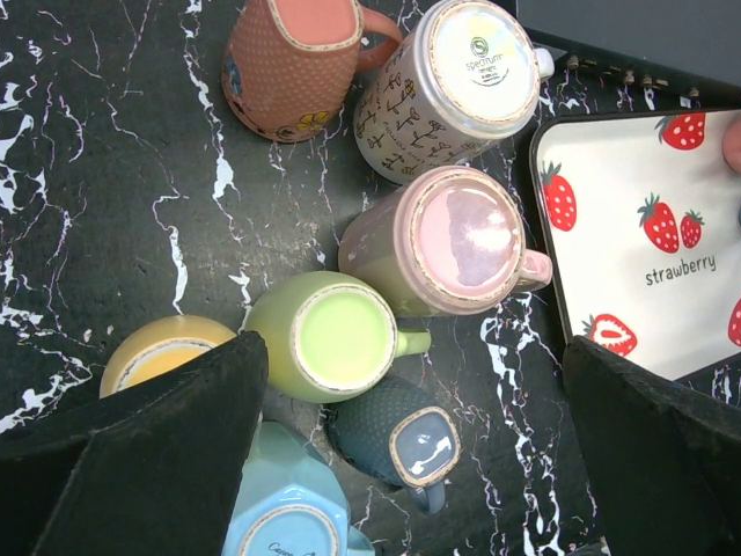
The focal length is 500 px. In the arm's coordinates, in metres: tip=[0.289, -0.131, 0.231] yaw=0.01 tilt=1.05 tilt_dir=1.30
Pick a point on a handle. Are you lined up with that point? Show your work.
Handle: pixel (378, 23)
Spot straight below the gripper: (317, 340)
Gap right in the picture ≈ 0.034 m
Gap up in the picture ≈ 0.188 m
Picture right, in the arm's axes = (cos(yaw), sin(yaw)) = (cos(0.01), sin(0.01)) = (1.000, 0.010)
Picture up, in the arm's axes = (-sin(yaw), cos(yaw)) = (-0.010, 1.000)
Move = gap right * picture right + gap up * picture up = 0.034 * (1.000, 0.010) + 0.188 * (-0.010, 1.000) = (0.032, 0.188) m
Target = tip + move = (0.289, -0.131) + (0.032, 0.188) = (0.321, 0.057) m
Length of the move = sqrt(0.032^2 + 0.188^2) = 0.191 m
Lined up (within 0.02 m)? 0.191 >= 0.02, so no
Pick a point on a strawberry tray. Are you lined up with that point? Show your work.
Strawberry tray: pixel (677, 294)
Spot straight below the gripper: (317, 340)
Gap right in the picture ≈ 0.390 m
Gap up in the picture ≈ 0.045 m
Picture right, in the arm's axes = (cos(yaw), sin(yaw)) = (cos(0.01), sin(0.01)) = (1.000, 0.010)
Picture up, in the arm's axes = (-sin(yaw), cos(yaw)) = (-0.010, 1.000)
Move = gap right * picture right + gap up * picture up = 0.390 * (1.000, 0.010) + 0.045 * (-0.010, 1.000) = (0.390, 0.049) m
Target = tip + move = (0.289, -0.131) + (0.390, 0.049) = (0.679, -0.082) m
Length of the move = sqrt(0.390^2 + 0.049^2) = 0.393 m
Lined up (within 0.02 m)? 0.393 >= 0.02, so no
